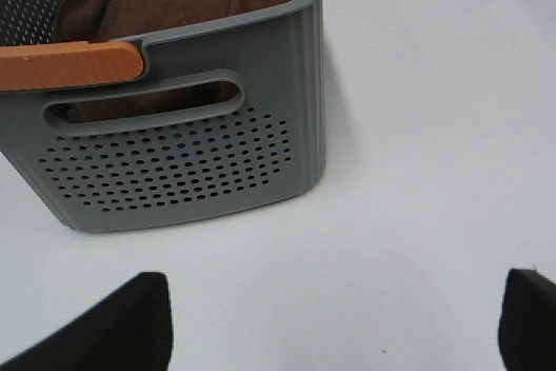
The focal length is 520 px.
> Which way should the orange strip be pushed to move it toward the nearest side edge of the photo, left or right?
Left.
> If horizontal pixel positions are counted from the image's right edge, is the orange strip's value smaller or larger than the gripper's?
Larger.
